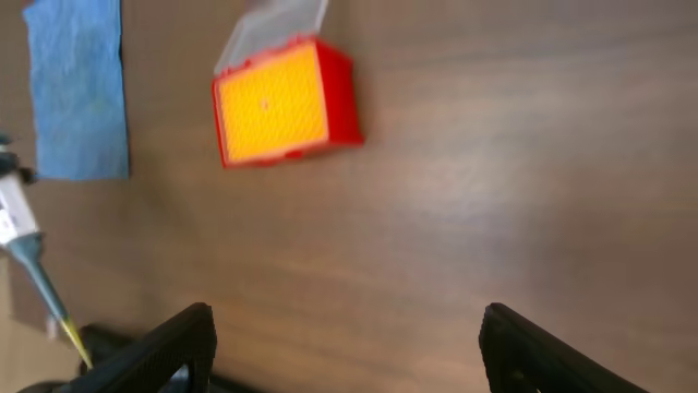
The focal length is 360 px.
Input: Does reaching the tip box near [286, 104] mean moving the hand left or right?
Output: Left.
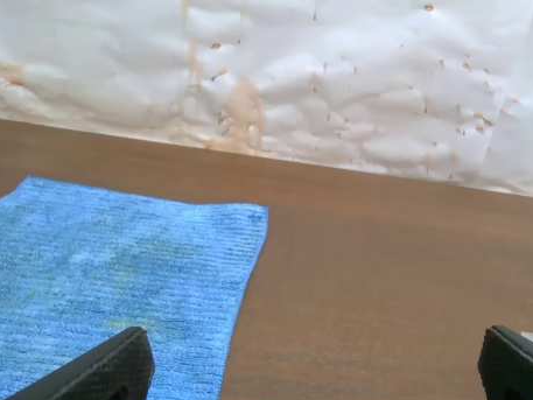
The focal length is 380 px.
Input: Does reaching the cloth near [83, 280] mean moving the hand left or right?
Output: Left.
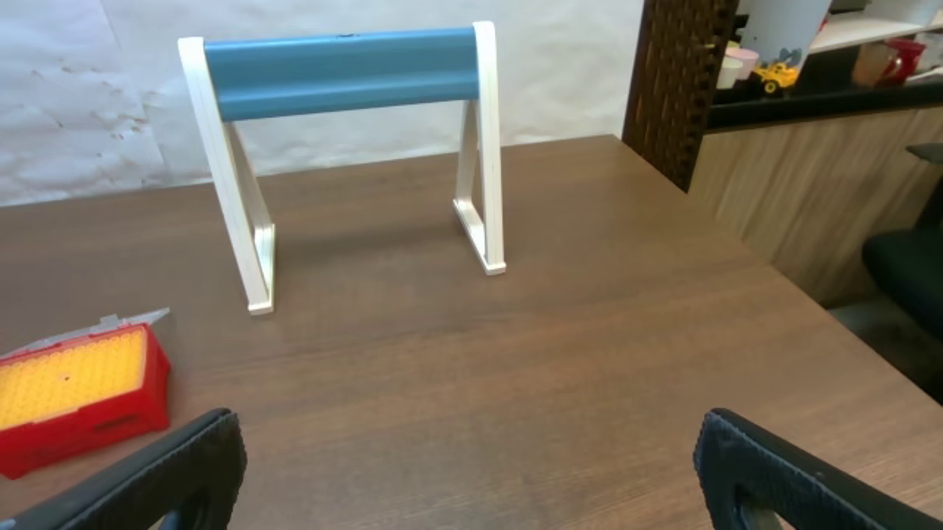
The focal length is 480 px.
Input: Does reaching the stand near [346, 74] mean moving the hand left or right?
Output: Left.
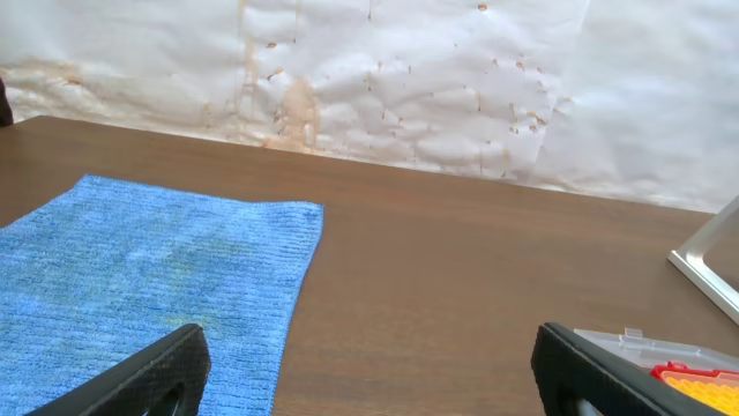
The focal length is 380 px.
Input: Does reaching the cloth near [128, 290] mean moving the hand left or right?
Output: Left.
